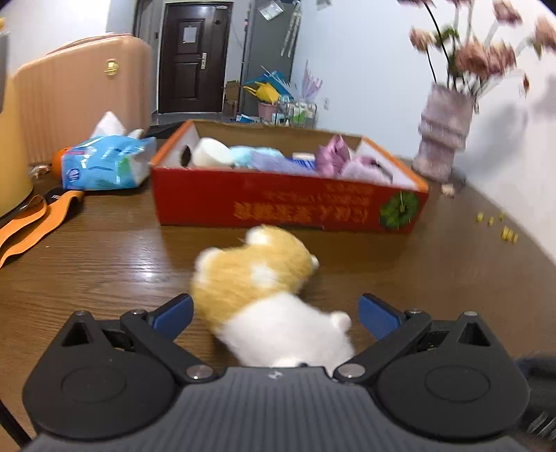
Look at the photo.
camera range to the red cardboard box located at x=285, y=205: 0.275m
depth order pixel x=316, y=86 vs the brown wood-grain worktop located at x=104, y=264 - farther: pixel x=316, y=86
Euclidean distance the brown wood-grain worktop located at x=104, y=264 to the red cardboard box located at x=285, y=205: 0.197m
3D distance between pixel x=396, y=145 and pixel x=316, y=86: 1.189m
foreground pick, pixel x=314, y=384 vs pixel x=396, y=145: pixel x=314, y=384
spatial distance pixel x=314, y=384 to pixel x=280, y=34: 3.112m
